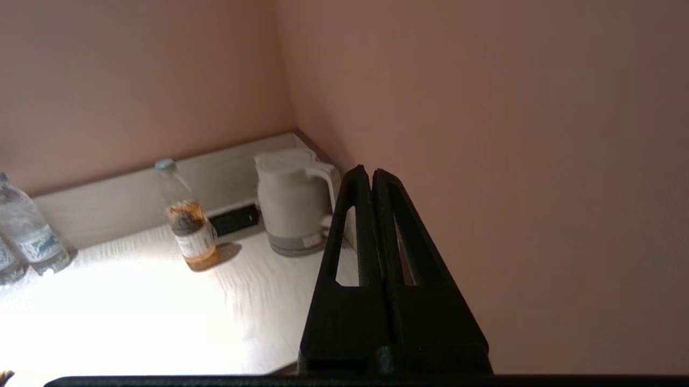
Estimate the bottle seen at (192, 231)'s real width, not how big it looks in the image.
About 6.1 cm

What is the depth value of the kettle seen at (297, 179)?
About 62.7 cm

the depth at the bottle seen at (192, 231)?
About 65.2 cm

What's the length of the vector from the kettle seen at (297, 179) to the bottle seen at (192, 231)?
About 22.7 cm

